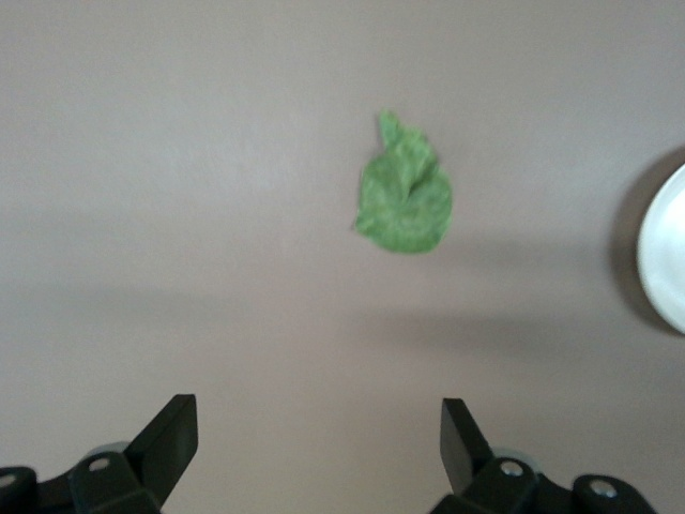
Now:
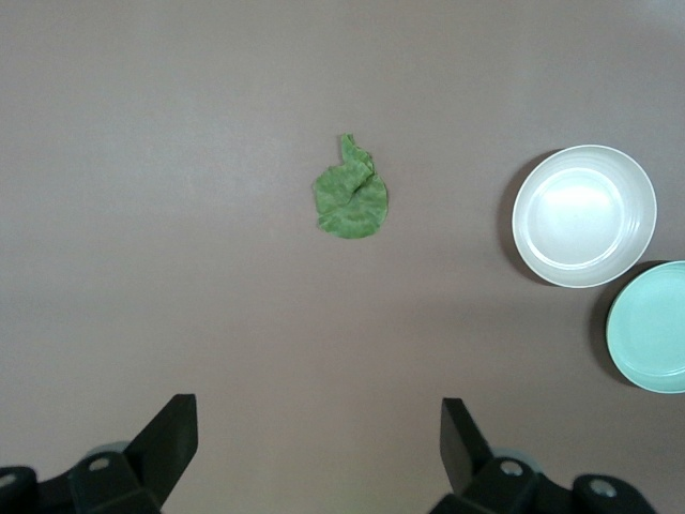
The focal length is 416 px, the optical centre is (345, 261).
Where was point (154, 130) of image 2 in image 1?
[122, 89]
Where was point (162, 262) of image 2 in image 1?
[129, 277]
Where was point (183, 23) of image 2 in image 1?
out of view
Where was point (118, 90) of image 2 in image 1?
[72, 30]
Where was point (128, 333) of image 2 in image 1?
[83, 370]
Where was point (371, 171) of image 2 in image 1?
[432, 159]
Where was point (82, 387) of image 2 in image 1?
[20, 437]
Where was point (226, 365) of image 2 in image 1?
[213, 421]
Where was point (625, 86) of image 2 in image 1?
out of view
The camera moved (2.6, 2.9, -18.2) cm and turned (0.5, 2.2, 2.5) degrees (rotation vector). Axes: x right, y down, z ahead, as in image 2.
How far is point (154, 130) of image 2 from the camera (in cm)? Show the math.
Match in image 1: (122, 89)
Lens distortion: small
Without the rotation = (122, 89) rotated by (-0.5, -2.2, -2.5) degrees = (94, 100)
Parallax in x = 94 - 154 = -60 px
Pixels from centre = 94 - 345 = -251 px
Depth = (focal length * move right - pixels from centre * move ahead) / parallax = (416 * 2.6 - (-251) * (-18.2)) / (-60) = (1081.6 - 4568.2) / (-60) = -3486.6 / (-60) = 58.1 cm
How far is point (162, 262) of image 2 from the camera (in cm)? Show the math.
Match in image 1: (129, 277)
Lens distortion: small
Without the rotation = (129, 277) rotated by (-0.5, -2.2, -2.5) degrees = (109, 291)
Parallax in x = 109 - 162 = -53 px
Pixels from centre = 109 - 345 = -236 px
Depth = (focal length * move right - pixels from centre * move ahead) / parallax = (416 * 2.6 - (-236) * (-18.2)) / (-53) = (1081.6 - 4295.2) / (-53) = -3213.6 / (-53) = 60.6 cm
